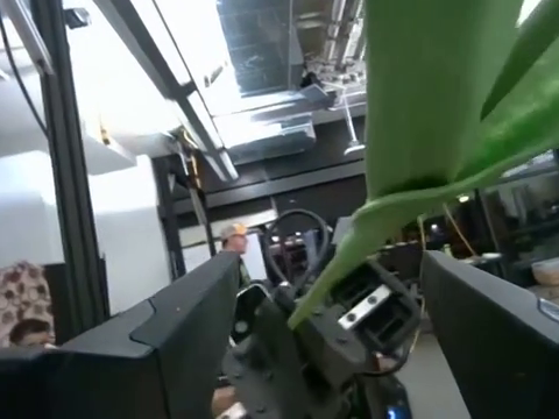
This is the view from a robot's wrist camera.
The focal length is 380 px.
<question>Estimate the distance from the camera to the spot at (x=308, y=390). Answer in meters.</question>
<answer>approx. 0.20 meters</answer>
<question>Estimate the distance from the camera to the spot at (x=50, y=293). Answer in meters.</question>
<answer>approx. 3.54 meters</answer>
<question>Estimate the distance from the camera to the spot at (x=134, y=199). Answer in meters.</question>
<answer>approx. 3.83 meters</answer>
